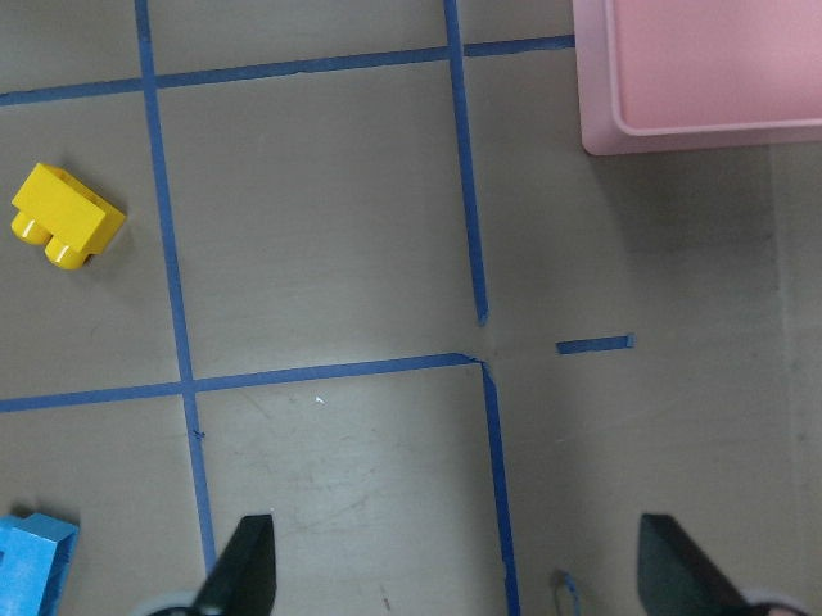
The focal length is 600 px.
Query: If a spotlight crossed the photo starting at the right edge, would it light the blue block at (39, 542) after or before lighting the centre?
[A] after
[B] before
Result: A
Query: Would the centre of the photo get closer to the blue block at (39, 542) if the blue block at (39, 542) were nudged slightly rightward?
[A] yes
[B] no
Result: A
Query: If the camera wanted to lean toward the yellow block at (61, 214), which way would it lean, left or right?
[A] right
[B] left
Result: B
